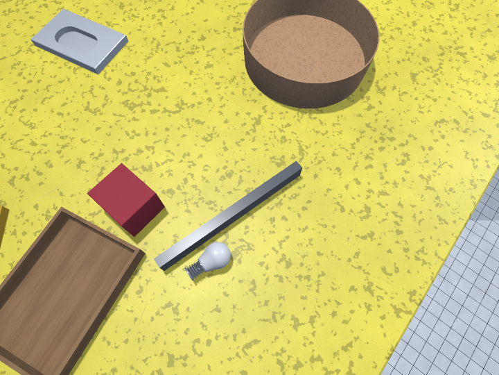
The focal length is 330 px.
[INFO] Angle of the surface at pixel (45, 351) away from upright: 90°
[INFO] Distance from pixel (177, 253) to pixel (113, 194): 65 mm
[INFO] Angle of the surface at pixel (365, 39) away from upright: 3°
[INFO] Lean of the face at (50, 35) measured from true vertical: 90°
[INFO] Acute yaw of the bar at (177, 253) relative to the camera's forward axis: 52°
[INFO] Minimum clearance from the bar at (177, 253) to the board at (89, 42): 197 mm
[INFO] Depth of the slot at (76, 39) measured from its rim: 6 mm
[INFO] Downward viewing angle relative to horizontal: 67°
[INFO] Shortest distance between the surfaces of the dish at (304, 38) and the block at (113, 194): 142 mm
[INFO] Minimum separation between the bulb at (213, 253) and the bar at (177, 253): 6 mm
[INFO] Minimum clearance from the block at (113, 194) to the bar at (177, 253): 30 mm
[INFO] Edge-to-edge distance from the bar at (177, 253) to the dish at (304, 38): 64 mm
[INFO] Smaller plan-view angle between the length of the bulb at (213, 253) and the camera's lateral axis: 34°
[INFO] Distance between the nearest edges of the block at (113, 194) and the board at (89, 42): 126 mm
